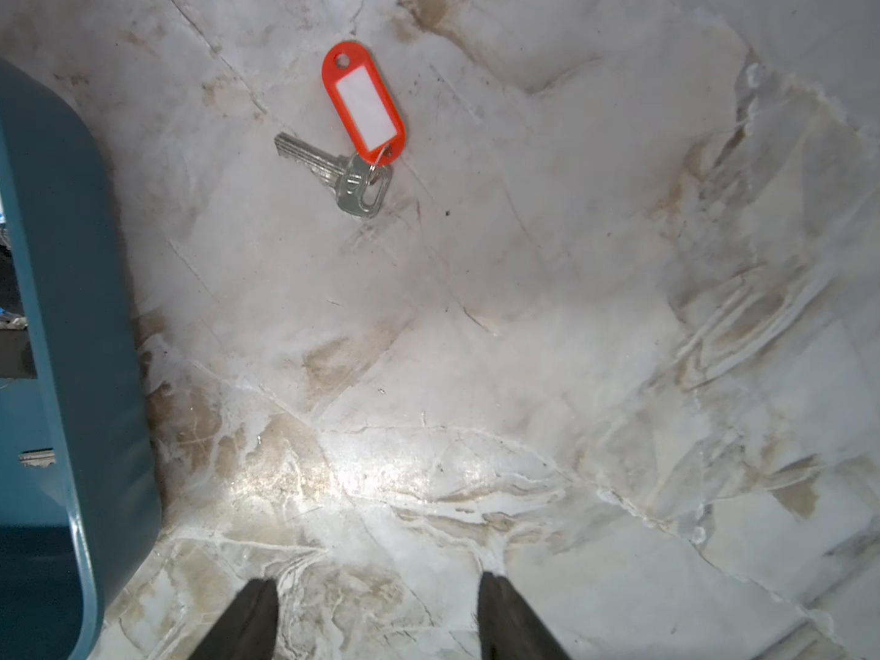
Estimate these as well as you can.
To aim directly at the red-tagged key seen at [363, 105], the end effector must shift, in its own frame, up.
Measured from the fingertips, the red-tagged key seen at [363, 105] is 6.8 inches away.
